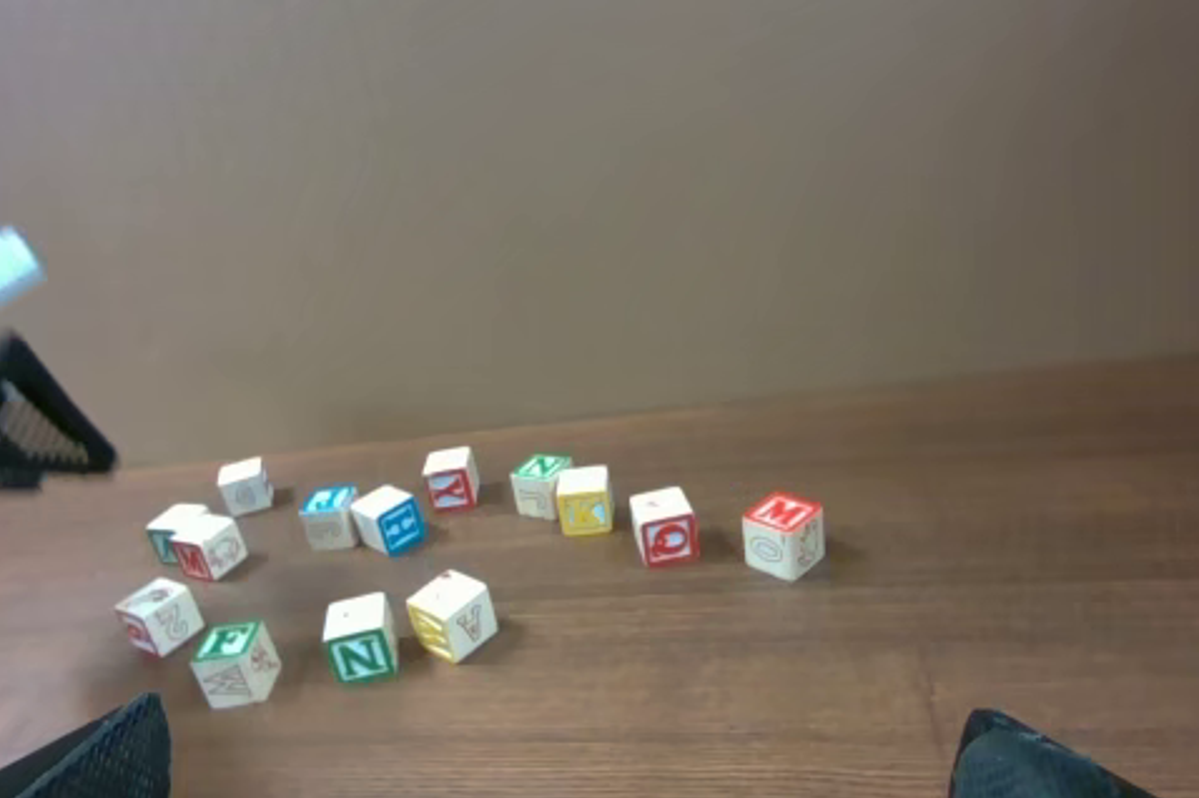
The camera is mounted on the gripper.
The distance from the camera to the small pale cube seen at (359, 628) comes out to 15 inches.
